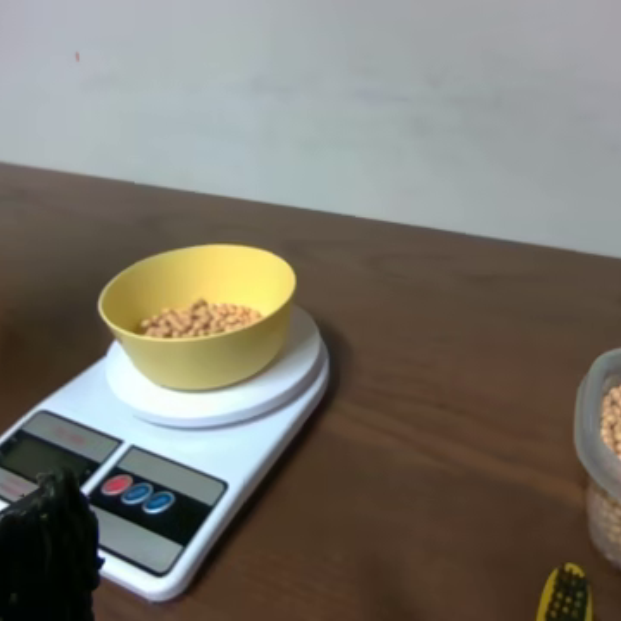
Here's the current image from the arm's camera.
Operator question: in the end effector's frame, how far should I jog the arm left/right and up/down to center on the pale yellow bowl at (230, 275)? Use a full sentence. In gripper coordinates, pointing the fingers straight at the pale yellow bowl at (230, 275) calls for a shift of 8.7 cm left and 7.3 cm down.
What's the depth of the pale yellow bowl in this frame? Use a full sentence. The range from the camera to the pale yellow bowl is 39.8 cm.
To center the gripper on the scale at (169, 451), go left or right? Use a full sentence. The scale lies to the gripper's left.
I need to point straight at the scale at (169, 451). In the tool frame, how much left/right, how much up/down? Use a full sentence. Aligning the claw with the scale at (169, 451) in the gripper's own frame takes 10.2 cm left and 13.3 cm down.
